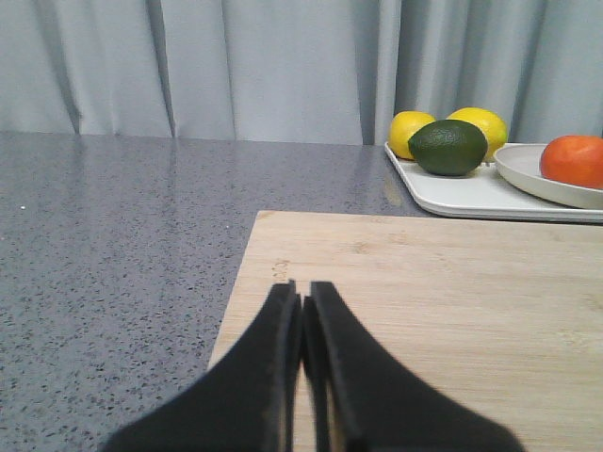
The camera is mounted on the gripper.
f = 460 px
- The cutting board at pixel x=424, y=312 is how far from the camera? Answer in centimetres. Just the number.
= 25.9
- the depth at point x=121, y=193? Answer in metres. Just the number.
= 0.465
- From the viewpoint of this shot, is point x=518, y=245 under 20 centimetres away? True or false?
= False.
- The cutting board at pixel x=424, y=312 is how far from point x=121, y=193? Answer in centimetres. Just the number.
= 33.2
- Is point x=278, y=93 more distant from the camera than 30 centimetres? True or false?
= True.
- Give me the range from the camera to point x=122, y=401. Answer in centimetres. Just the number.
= 21.1
